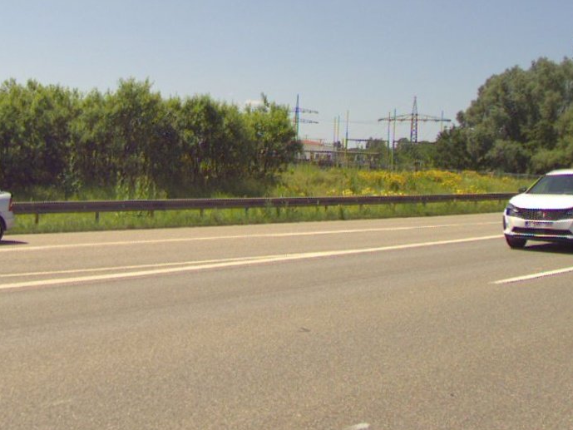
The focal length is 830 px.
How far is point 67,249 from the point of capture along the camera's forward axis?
1552cm

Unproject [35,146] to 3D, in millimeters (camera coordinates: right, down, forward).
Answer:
(-7927, -2074, 25376)

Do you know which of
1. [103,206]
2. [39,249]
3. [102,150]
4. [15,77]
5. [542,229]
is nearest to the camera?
[39,249]

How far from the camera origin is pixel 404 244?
18443 millimetres

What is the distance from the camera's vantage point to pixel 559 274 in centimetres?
1359

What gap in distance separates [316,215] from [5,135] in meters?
10.7

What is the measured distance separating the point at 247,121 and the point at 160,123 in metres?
4.20

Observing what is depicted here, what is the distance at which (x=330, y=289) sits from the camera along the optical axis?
441 inches

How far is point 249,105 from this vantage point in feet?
124

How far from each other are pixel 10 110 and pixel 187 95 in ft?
25.2

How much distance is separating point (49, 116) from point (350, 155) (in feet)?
68.9

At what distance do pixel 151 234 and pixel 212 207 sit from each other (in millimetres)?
5467

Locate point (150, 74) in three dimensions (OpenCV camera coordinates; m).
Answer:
(-4.87, -4.87, 29.39)

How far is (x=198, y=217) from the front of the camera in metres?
24.8

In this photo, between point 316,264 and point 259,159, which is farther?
point 259,159

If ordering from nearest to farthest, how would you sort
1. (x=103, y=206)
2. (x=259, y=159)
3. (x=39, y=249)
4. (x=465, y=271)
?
(x=465, y=271)
(x=39, y=249)
(x=103, y=206)
(x=259, y=159)

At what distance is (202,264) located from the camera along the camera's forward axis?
1349cm

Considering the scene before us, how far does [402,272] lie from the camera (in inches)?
523

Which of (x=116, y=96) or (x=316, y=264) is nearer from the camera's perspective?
(x=316, y=264)

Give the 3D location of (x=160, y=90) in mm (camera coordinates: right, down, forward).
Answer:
(-4439, -4265, 29072)

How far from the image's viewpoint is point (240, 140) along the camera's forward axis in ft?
110

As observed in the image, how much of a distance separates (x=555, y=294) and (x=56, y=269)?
22.3 ft
